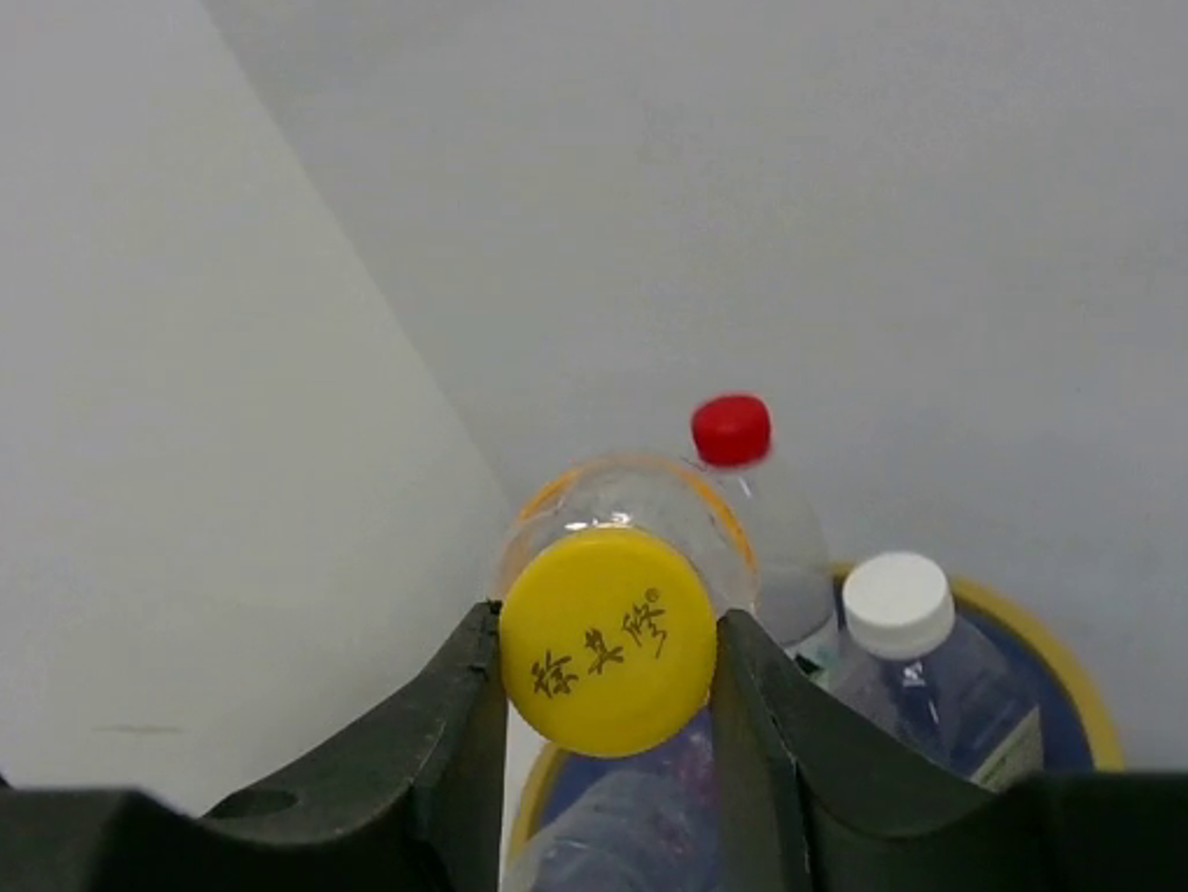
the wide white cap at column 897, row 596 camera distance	34.8 centimetres
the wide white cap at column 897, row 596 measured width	4.0 centimetres
